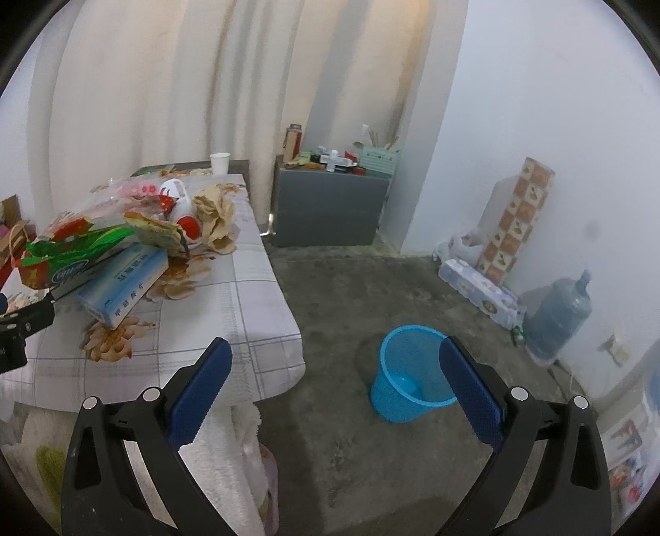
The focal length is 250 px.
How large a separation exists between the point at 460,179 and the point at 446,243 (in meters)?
0.41

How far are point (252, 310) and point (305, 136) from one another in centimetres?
112.7

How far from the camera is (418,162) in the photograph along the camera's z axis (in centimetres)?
114.5

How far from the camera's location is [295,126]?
1030 mm

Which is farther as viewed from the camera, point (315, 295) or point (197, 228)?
point (315, 295)

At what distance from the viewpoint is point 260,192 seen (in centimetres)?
108.2

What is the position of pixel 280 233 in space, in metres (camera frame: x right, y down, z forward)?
(-0.261, -0.155, 1.126)

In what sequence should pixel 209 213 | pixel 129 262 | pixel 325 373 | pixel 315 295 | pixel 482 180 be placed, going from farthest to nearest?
pixel 482 180
pixel 315 295
pixel 325 373
pixel 209 213
pixel 129 262

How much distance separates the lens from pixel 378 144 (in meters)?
1.14

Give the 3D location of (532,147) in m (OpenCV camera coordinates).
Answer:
(1.128, -0.696, 1.002)

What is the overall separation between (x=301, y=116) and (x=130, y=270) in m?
1.14

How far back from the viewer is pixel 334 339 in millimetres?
849

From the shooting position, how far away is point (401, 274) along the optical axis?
4.091 feet

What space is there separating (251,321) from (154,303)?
0.12 m

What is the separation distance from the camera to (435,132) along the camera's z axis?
3.327 feet

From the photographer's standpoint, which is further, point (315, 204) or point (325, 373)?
point (315, 204)

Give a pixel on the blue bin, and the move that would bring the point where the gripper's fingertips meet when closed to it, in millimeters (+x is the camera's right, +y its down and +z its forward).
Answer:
(413, 373), offset (231, 290, 576)

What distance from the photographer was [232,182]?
563mm
